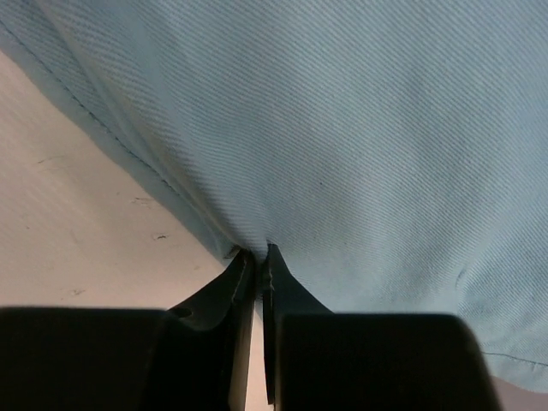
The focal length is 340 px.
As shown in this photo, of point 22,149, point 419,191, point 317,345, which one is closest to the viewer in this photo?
point 317,345

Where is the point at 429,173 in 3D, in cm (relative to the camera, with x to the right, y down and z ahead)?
(6.5, -1.6, 14.0)

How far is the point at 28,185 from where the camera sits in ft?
0.413

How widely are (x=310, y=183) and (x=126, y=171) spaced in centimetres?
7.3

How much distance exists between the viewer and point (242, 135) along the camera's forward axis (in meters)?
0.127

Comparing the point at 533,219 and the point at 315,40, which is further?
the point at 533,219

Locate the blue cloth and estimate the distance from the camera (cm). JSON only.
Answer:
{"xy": [360, 128], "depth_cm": 12.8}

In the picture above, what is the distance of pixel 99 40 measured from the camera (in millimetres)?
98

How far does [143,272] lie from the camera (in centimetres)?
16.4

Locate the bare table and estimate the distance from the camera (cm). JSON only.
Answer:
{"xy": [86, 215], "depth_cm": 13.8}

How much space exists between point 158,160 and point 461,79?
4.52 inches

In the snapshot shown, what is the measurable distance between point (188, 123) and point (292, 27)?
1.87 inches

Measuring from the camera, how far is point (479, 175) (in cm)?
13.9

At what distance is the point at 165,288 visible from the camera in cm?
17.4

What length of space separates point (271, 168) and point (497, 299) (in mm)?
148

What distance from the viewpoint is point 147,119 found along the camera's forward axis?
0.113 m

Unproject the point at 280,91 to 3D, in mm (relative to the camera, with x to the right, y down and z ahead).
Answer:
(2, -42, 117)

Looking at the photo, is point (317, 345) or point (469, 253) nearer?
point (317, 345)

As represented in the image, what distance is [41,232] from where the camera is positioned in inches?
5.52
